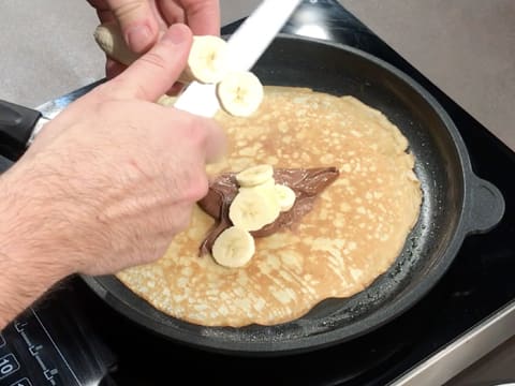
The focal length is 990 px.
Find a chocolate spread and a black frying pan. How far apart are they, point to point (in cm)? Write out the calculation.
Chocolate spread: at (284, 219), depth ≈ 69.5 cm
Black frying pan: at (425, 241), depth ≈ 69.9 cm
Difference in the image plane ≈ 10.1 cm
Depth difference = 69.9 − 69.5 = 0.4 cm
Distance = √(difference in the image plane² + depth difference²) = √(10.1² + 0.4²) = 10.1 cm
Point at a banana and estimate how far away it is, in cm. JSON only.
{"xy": [197, 59], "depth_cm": 62.1}
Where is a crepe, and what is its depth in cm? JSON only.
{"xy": [319, 237], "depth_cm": 69.5}
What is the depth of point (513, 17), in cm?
88.2
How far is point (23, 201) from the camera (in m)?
0.54
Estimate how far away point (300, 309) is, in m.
0.67
